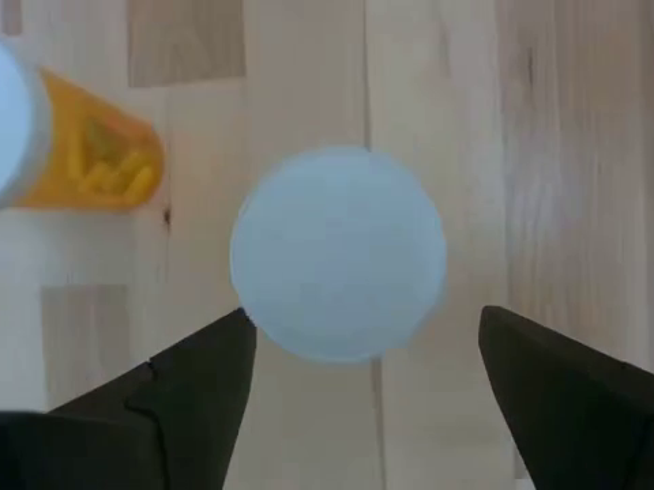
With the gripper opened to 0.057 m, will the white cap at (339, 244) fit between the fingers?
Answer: yes
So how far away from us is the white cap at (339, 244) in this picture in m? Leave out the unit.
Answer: 0.090
